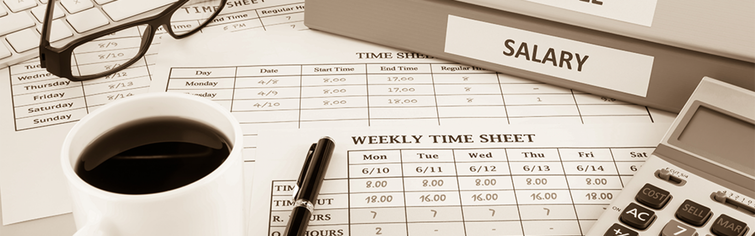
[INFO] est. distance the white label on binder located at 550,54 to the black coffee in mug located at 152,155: 266mm
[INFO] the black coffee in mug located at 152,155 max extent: 71mm
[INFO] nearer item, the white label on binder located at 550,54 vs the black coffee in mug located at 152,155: The black coffee in mug
